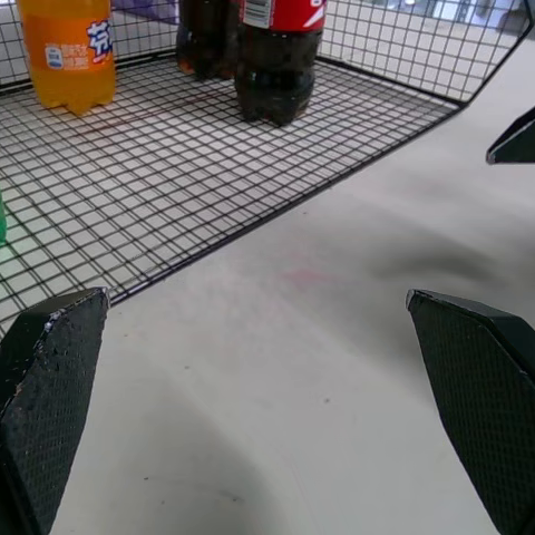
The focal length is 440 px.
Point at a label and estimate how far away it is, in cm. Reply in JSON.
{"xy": [75, 45], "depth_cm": 30.0}
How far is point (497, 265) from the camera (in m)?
0.219
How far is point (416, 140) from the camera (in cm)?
32.7
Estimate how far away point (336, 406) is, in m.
0.155
